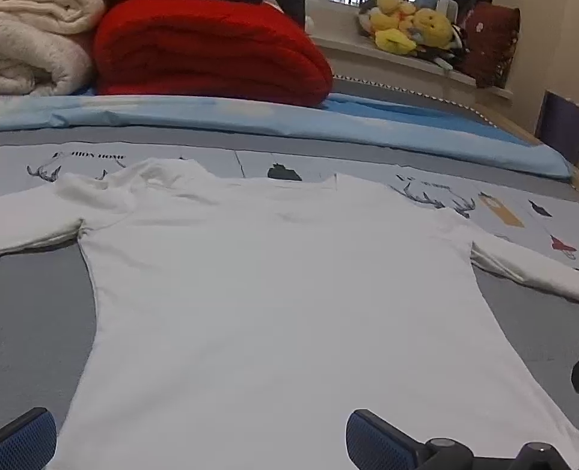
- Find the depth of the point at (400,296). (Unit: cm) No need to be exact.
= 50
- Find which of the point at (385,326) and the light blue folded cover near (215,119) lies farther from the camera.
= light blue folded cover near (215,119)
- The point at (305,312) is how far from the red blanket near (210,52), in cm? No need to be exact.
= 74
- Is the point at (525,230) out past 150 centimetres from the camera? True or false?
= False.
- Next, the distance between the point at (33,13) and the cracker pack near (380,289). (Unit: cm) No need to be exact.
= Not visible.
